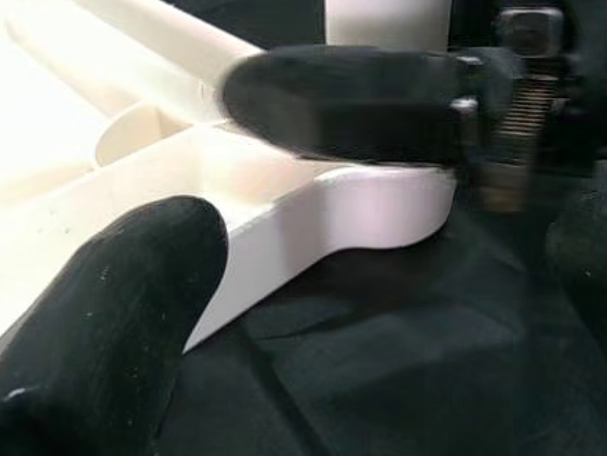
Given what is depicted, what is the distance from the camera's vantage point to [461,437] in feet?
0.45

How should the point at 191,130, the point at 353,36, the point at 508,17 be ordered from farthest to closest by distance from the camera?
the point at 191,130, the point at 353,36, the point at 508,17

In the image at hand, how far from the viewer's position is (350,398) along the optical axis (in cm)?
14.8

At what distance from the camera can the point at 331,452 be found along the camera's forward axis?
0.14m

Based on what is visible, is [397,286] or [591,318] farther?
[397,286]

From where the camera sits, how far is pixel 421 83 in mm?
90

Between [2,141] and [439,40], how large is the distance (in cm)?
18.5

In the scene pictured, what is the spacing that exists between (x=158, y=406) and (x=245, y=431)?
76 millimetres

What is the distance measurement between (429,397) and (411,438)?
1.2 centimetres

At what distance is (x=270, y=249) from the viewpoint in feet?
0.57

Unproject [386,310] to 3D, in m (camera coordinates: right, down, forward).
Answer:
(0.025, 0.025, 0.168)

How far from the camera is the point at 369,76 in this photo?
0.09 meters

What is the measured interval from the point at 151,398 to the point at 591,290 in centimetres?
6.6

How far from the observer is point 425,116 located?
0.09 metres

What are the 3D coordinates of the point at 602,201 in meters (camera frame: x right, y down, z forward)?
(0.047, -0.004, 0.084)

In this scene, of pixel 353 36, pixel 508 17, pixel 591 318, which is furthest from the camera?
pixel 353 36

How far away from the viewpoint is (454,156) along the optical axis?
0.317 feet

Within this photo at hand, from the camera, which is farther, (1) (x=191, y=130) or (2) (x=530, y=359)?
(1) (x=191, y=130)

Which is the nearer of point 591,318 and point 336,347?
point 591,318

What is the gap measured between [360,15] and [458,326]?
92 millimetres

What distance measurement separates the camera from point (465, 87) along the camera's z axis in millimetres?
91

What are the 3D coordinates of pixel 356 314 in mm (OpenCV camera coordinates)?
(16, 26, 169)

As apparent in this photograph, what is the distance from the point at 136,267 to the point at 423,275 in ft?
0.39
